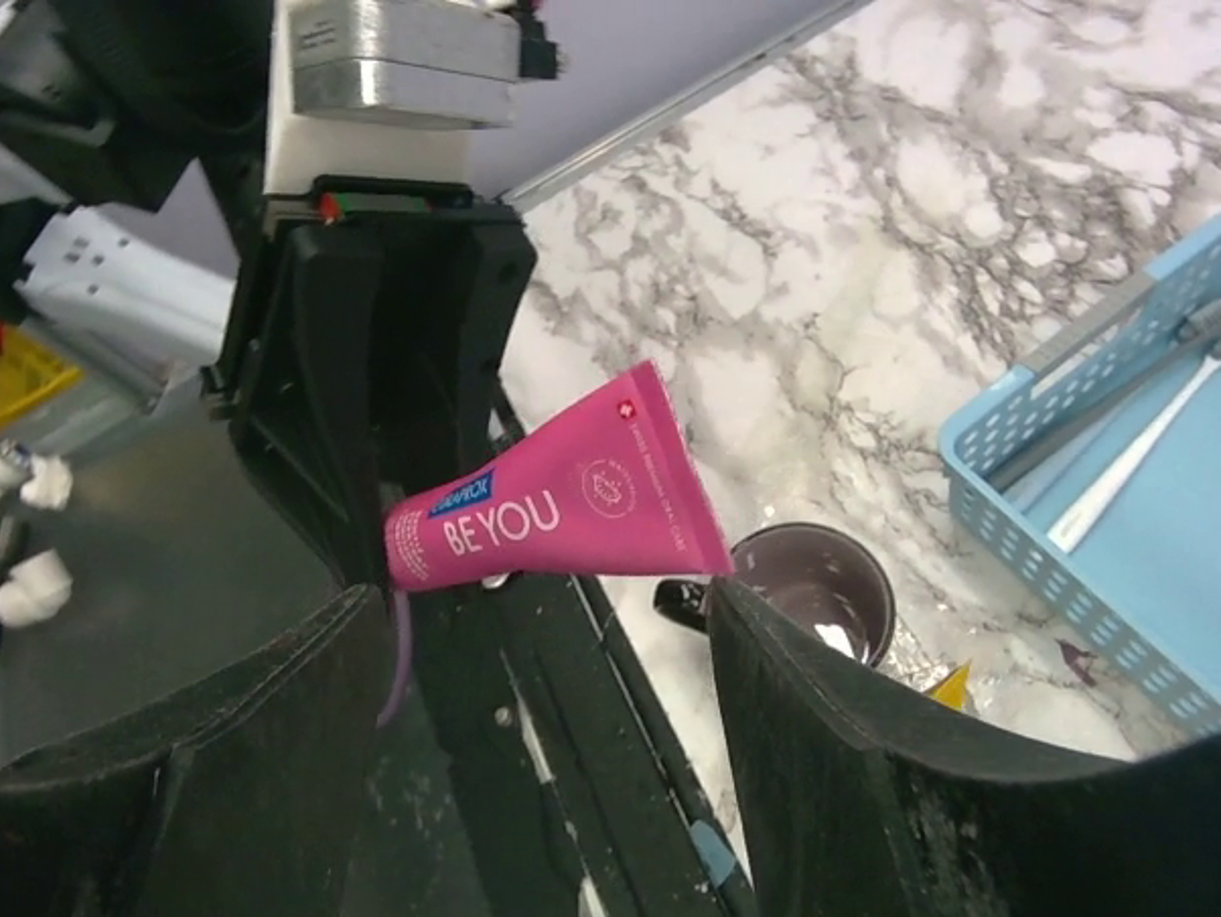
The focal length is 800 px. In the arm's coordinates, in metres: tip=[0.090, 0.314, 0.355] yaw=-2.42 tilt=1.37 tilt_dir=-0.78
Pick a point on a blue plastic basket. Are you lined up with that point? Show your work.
Blue plastic basket: at (1136, 589)
Spot straight below the gripper: (761, 805)
Gap right in the picture ≈ 0.209 m
Gap up in the picture ≈ 0.097 m
Picture right, in the arm's axes = (cos(yaw), sin(yaw)) = (cos(-2.42), sin(-2.42)) = (-0.751, -0.661)
Picture up, in the arm's axes = (-sin(yaw), cos(yaw)) = (0.661, -0.751)
Move = gap right * picture right + gap up * picture up = 0.209 * (-0.751, -0.661) + 0.097 * (0.661, -0.751) = (-0.093, -0.211) m
Goal = tip + move = (0.090, 0.314) + (-0.093, -0.211) = (-0.003, 0.103) m
Length of the move = sqrt((-0.093)^2 + (-0.211)^2) = 0.231 m
Lined up (within 0.02 m)? 0.231 >= 0.02, so no
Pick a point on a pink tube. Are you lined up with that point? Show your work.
Pink tube: at (597, 496)
Spot straight below the gripper: (761, 805)
Gap right in the picture ≈ 0.005 m (measured in the arm's xy plane; from this camera angle, the point appears left of the landing spot)
Gap up in the picture ≈ 0.027 m
Picture right, in the arm's axes = (cos(yaw), sin(yaw)) = (cos(-2.42), sin(-2.42)) = (-0.751, -0.661)
Picture up, in the arm's axes = (-sin(yaw), cos(yaw)) = (0.661, -0.751)
Move = gap right * picture right + gap up * picture up = 0.005 * (-0.751, -0.661) + 0.027 * (0.661, -0.751) = (0.014, -0.024) m
Goal = tip + move = (0.090, 0.314) + (0.014, -0.024) = (0.104, 0.290) m
Length of the move = sqrt(0.014^2 + (-0.024)^2) = 0.028 m
Lined up (within 0.02 m)? 0.028 >= 0.02, so no
